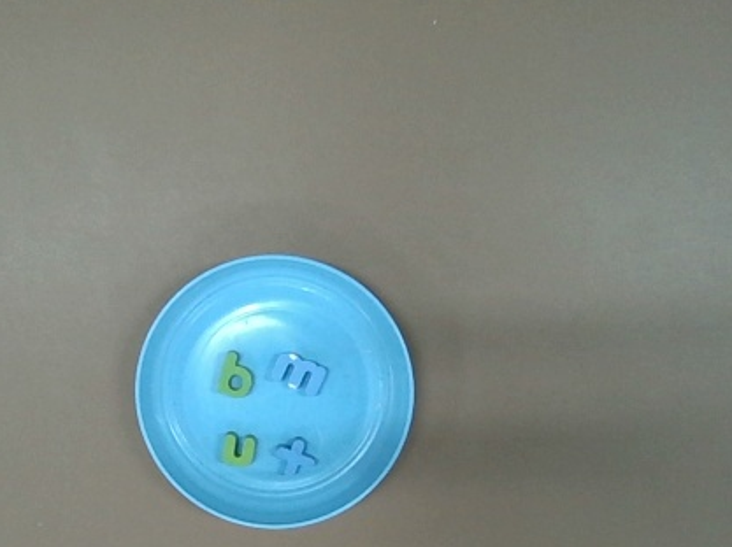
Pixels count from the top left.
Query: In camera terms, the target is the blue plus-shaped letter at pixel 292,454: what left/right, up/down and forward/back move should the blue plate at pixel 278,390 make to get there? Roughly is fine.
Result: Right 1cm, down 5cm and forward 0cm.
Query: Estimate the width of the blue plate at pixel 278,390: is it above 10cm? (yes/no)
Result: Yes.
